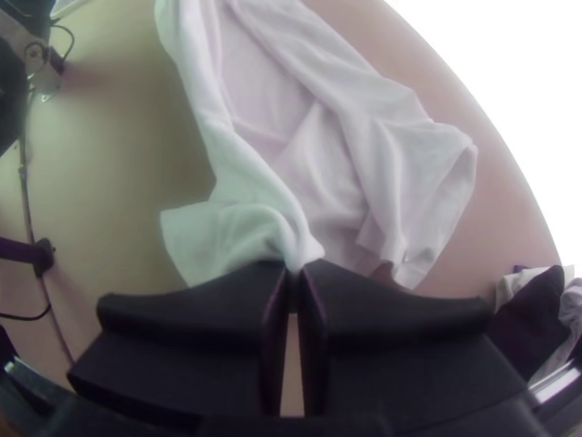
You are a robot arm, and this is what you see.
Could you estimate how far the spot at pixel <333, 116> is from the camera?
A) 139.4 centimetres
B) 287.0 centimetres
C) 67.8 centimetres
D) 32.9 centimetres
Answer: D)
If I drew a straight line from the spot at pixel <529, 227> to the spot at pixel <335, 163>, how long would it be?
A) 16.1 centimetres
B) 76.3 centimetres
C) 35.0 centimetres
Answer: C)
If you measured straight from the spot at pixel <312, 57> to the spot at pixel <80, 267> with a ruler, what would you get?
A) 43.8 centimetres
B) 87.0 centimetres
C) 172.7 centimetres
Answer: A)
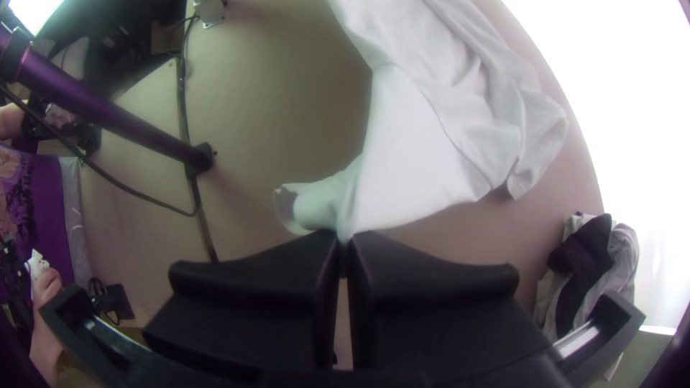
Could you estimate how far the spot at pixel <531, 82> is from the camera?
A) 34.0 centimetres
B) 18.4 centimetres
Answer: A)
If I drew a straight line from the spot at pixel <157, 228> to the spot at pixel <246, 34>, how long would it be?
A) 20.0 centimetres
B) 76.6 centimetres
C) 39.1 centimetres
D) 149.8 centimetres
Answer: C)
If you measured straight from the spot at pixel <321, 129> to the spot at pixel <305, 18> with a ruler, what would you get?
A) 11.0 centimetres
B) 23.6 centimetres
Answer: B)
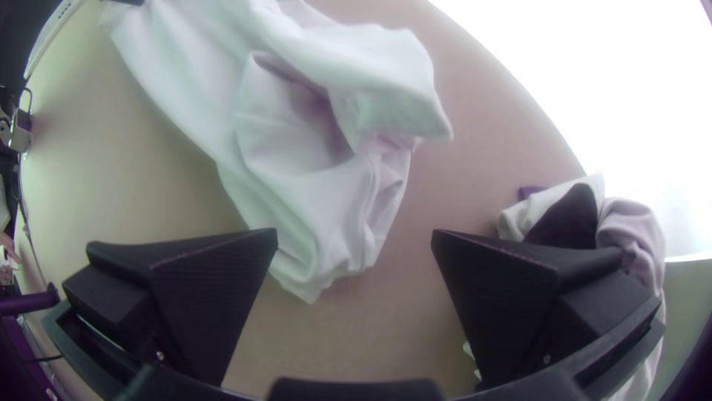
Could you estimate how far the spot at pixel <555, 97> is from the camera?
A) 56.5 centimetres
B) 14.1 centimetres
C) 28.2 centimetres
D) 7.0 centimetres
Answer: C)
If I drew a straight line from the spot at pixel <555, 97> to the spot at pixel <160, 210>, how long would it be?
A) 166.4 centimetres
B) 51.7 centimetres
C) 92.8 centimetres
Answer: B)
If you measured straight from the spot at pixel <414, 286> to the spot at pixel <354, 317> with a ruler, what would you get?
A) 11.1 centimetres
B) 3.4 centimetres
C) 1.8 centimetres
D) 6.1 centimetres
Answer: D)
